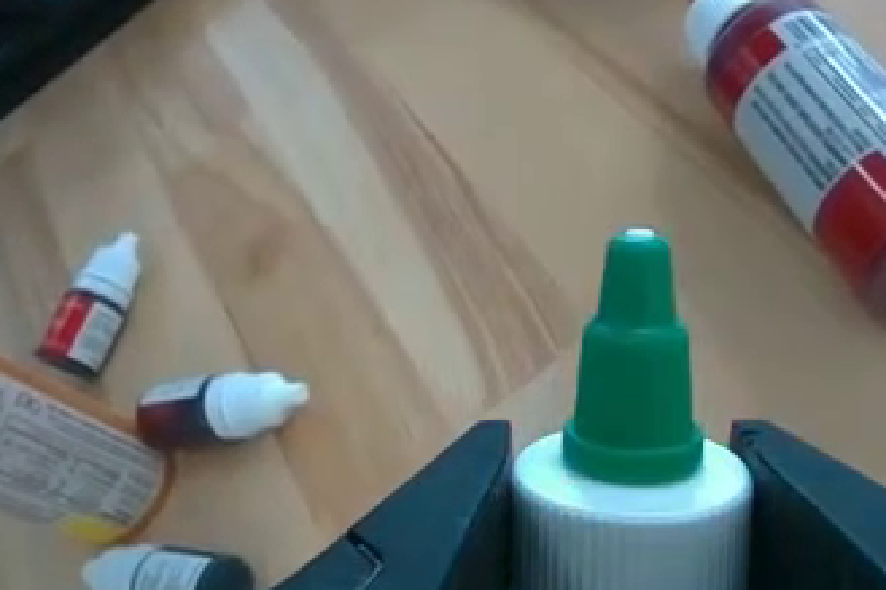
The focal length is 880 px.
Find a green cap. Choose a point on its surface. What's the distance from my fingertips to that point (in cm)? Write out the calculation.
Where the fingertips would meet: pixel (642, 471), depth ~ 10.9 cm
Green cap: pixel (634, 440), depth ~ 8.9 cm
Ahead = object depth - fingertip depth = 8.9 - 10.9 = -2.0 cm
Right of the fingertips ~ -0.3 cm
Down from the fingertips ~ -0.7 cm
Total distance = sqrt(ahead**2 + right**2 + down**2) = sqrt((-2.0)**2 + (-0.3)**2 + (-0.7)**2) = 2.1 cm
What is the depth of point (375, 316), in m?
0.249
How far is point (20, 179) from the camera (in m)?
0.354
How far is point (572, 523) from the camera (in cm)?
8.5
